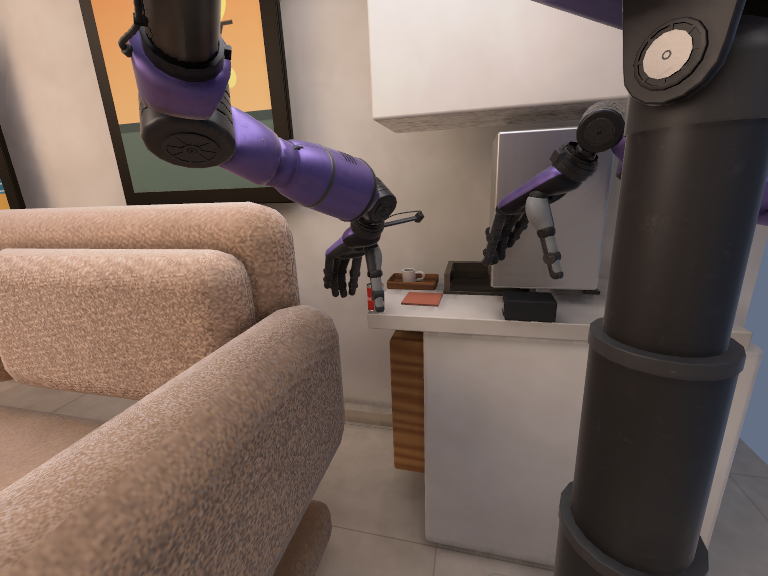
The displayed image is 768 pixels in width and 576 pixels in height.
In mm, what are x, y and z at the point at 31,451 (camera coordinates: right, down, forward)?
(-1094, 507, 1111)

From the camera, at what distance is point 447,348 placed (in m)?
1.08

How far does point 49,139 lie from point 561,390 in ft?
9.33

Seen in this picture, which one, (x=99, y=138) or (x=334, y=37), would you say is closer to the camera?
(x=334, y=37)

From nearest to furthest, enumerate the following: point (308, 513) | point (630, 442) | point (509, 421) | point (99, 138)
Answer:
point (630, 442), point (509, 421), point (308, 513), point (99, 138)

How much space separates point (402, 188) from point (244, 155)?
1147 mm

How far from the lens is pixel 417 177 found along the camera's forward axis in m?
1.61

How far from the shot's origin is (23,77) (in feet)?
6.42

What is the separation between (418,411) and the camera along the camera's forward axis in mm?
1298

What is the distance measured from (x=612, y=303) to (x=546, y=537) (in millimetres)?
1186

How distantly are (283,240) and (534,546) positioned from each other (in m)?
1.29

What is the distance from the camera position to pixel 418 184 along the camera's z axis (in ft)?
5.30

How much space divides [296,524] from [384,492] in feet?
2.77

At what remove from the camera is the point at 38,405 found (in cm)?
229.1

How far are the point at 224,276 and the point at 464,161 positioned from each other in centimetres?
112.2

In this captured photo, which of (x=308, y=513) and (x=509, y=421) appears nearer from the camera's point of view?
(x=509, y=421)

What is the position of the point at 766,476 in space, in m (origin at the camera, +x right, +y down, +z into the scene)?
(1.645, 0.811, 1.541)

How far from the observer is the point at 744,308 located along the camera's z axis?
3.955 feet

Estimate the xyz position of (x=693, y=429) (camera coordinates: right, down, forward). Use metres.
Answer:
(0.287, 0.131, 0.332)

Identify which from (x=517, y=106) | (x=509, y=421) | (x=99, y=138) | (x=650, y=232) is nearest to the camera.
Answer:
(x=650, y=232)

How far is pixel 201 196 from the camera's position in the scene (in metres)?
1.75

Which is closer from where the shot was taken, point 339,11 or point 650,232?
point 650,232

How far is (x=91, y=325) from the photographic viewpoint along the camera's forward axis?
966 millimetres
